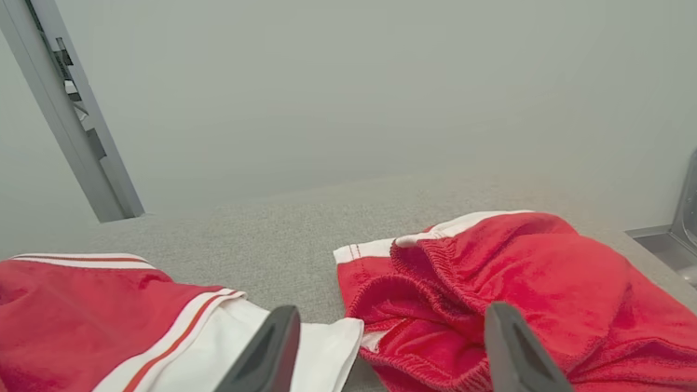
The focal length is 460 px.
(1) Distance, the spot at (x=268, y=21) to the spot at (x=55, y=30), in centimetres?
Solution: 27.4 centimetres
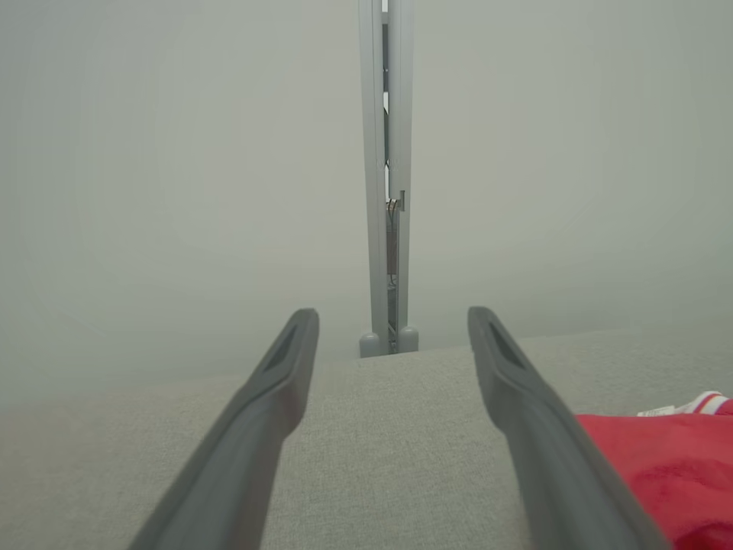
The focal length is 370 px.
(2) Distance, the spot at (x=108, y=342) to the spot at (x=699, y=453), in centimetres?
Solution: 80.5 centimetres
